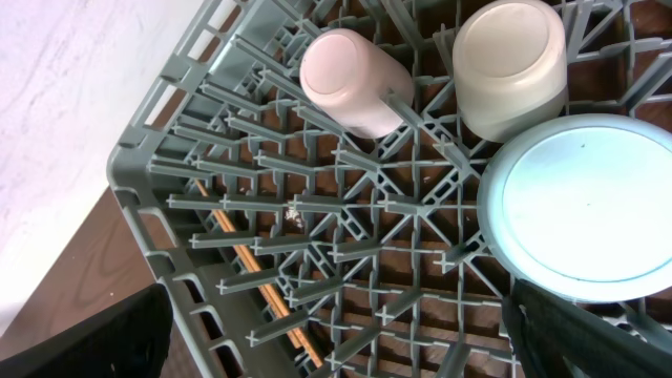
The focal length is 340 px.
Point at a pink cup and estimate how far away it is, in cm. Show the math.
Position in the image: (353, 78)
Opposite edges: (330, 117), (381, 49)
Apparent size = sqrt((381 - 330)**2 + (117 - 49)**2) = 85 px
True size ~ 6.2 cm
Distance = focal length * true size / apparent size = 340 * 6.2 / 85 = 24.8 cm
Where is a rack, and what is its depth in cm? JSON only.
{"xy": [156, 147], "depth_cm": 40.7}
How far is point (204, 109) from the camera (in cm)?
41.4
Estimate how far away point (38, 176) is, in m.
0.475
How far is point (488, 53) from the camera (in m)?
0.194
